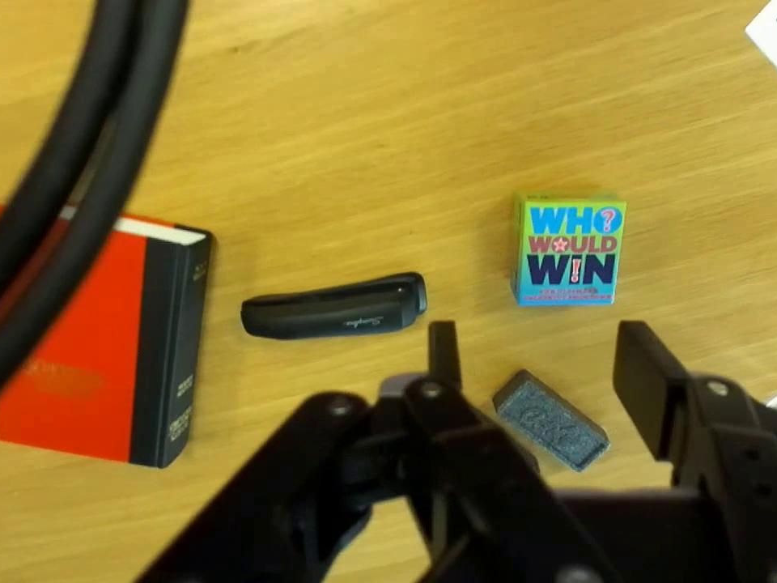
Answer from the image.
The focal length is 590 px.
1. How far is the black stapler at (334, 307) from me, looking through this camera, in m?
0.536 m
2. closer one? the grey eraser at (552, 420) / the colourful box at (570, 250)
the colourful box
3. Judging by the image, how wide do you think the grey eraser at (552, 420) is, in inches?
2.2 in
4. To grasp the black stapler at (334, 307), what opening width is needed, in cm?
4.8 cm
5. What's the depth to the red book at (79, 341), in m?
0.529 m
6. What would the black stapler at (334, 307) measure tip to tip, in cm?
17.2 cm
